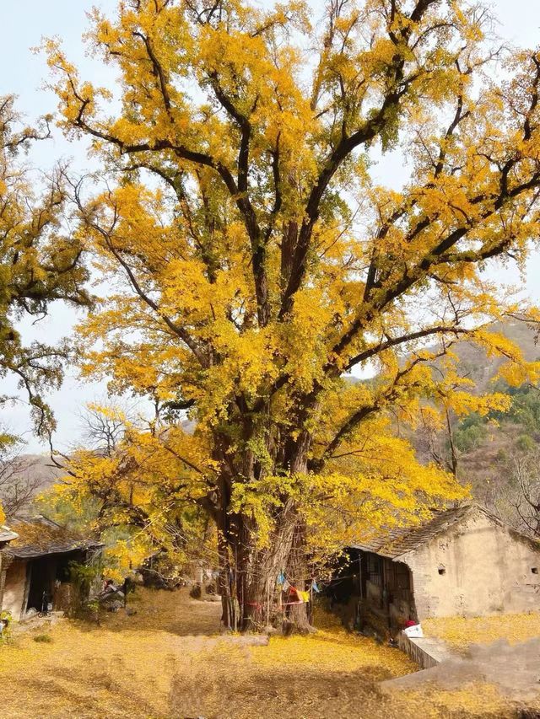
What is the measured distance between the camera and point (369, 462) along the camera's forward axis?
15.6m

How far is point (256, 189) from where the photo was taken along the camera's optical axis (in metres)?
12.9

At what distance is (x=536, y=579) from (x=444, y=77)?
14836mm

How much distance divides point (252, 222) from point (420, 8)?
587 centimetres

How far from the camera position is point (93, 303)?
71.9ft

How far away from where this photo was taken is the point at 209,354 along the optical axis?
502 inches

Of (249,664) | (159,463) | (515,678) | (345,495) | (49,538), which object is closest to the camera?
(515,678)

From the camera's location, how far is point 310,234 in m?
13.4

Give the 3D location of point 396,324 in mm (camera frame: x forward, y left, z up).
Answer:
(13797, -3418, 954)

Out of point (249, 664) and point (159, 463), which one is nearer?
point (249, 664)

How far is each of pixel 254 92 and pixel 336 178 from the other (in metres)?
3.09

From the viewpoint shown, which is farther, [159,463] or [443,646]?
[159,463]

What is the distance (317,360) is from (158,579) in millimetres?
22800

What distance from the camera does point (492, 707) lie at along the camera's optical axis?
309 inches

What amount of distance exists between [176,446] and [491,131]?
11541 mm

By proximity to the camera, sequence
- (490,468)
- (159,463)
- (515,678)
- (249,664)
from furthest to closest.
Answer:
1. (490,468)
2. (159,463)
3. (249,664)
4. (515,678)

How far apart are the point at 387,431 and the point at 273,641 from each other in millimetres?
7868

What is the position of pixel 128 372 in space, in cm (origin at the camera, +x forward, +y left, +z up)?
(1338, 369, -33)

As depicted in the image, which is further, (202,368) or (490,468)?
(490,468)

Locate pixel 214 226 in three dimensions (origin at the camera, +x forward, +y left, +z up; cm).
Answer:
(1479, 159, 385)

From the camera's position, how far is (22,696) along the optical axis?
8.68 metres

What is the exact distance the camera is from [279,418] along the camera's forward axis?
1293 cm

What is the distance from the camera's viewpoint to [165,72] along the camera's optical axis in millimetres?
11539
